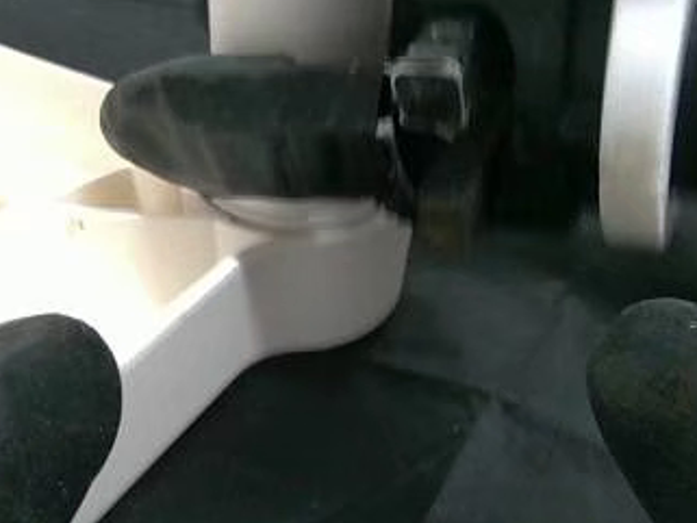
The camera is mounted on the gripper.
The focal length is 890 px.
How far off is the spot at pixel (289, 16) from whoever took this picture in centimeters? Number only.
16.2

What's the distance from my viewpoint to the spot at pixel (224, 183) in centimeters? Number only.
15.8

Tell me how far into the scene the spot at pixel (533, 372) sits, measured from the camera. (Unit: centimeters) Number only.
19.3

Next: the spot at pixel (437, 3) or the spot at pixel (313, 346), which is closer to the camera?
spot at pixel (437, 3)

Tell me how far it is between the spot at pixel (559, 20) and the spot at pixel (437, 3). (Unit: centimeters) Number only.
2.1

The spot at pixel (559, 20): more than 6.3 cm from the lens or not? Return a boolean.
True

